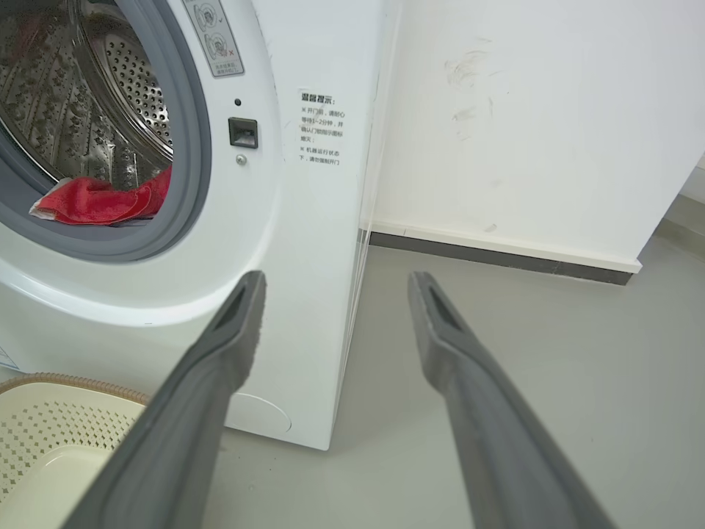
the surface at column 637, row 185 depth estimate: 0.810m.
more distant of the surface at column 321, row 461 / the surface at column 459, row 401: The surface at column 321, row 461.
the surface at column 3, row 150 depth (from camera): 0.404m.
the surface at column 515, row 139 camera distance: 0.801m.
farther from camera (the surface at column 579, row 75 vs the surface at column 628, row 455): The surface at column 579, row 75.
